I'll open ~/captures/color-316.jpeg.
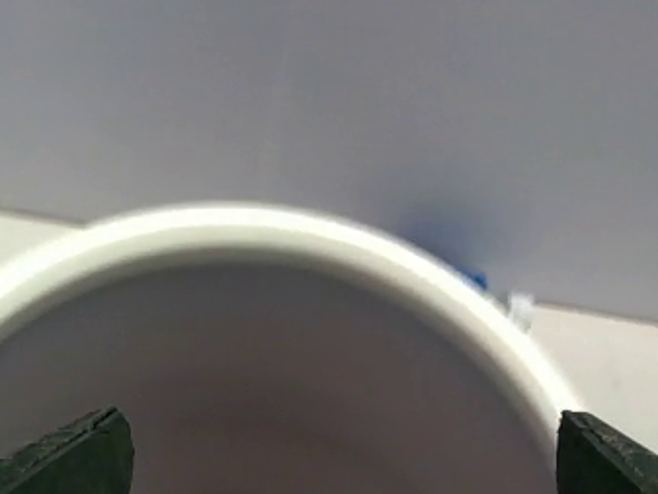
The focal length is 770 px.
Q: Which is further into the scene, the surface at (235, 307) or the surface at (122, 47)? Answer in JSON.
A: {"answer": "surface at (122, 47)"}
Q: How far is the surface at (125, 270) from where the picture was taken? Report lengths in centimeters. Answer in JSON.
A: {"answer_cm": 27.6}
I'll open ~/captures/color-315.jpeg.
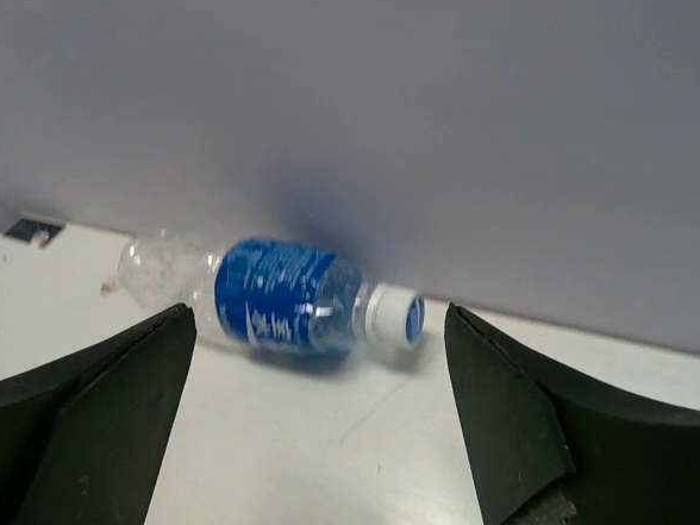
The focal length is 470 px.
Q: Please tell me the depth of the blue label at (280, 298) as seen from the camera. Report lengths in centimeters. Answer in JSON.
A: {"answer_cm": 24.2}
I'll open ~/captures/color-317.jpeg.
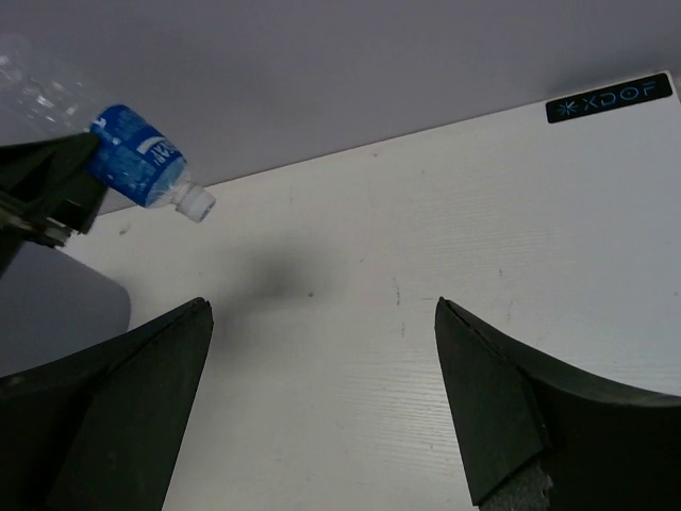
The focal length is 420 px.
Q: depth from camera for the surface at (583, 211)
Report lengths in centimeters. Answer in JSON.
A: {"answer_cm": 39.2}
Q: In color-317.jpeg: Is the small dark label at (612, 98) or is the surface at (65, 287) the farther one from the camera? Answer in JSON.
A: {"answer": "surface at (65, 287)"}
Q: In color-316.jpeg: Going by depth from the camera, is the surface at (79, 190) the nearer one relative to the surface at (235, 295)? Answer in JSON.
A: {"answer": false}
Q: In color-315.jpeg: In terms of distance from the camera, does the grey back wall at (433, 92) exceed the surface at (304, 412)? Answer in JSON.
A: {"answer": false}
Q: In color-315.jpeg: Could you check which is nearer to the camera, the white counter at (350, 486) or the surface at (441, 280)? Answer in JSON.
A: {"answer": "white counter at (350, 486)"}
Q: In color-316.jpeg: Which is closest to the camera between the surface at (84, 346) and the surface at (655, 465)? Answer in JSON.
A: {"answer": "surface at (655, 465)"}
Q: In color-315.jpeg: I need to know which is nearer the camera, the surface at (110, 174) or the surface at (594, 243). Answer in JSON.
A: {"answer": "surface at (594, 243)"}
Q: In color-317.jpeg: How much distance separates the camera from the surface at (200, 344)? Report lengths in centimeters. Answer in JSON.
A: {"answer_cm": 13.7}
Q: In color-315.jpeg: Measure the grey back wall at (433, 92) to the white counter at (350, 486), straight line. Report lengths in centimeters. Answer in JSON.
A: {"answer_cm": 18.2}
